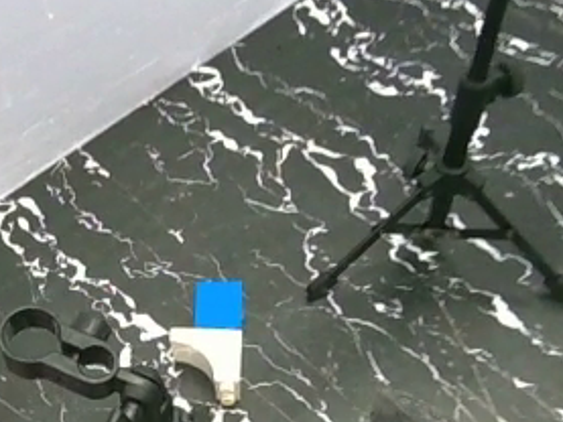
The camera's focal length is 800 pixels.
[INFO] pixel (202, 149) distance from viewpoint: 679 millimeters
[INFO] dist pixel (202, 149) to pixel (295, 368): 218 millimeters
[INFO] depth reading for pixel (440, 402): 539 millimeters
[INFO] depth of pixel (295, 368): 553 millimeters
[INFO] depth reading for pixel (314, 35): 763 millimeters
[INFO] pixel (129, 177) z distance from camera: 660 millimeters
